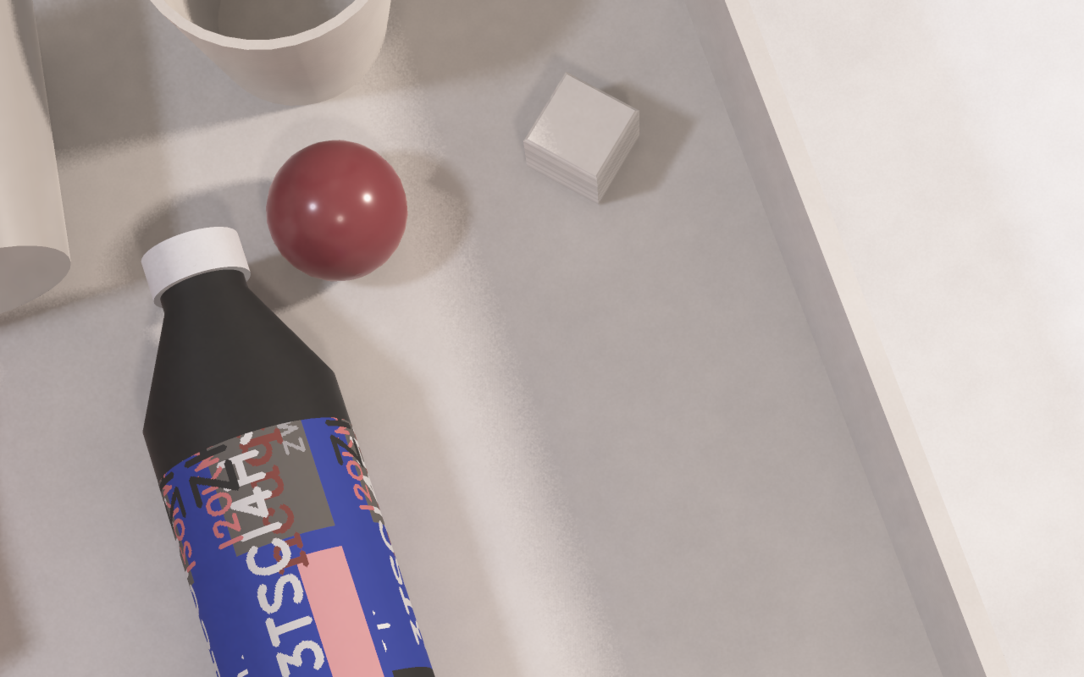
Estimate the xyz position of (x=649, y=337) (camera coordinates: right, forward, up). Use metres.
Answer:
(0.033, 0.787, 0.000)

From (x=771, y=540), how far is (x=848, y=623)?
34 mm

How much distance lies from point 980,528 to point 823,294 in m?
0.092

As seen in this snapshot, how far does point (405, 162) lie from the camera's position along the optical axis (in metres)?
0.804

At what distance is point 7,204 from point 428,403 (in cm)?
14.1

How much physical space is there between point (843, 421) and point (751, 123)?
95mm

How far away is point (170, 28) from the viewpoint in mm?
818

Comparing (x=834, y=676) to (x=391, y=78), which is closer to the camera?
(x=834, y=676)

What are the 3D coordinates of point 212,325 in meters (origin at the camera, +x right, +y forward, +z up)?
(-0.095, 0.742, 0.004)

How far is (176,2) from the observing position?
30.17 inches

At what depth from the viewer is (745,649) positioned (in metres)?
0.761

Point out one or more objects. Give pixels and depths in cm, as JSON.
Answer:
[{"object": "cube", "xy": [582, 137], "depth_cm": 77.7}]

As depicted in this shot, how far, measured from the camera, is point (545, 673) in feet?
2.499

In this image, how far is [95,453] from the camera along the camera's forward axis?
30.86 inches

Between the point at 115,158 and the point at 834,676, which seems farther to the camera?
the point at 115,158

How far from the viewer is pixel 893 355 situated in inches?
30.92

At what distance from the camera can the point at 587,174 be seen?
30.49 inches
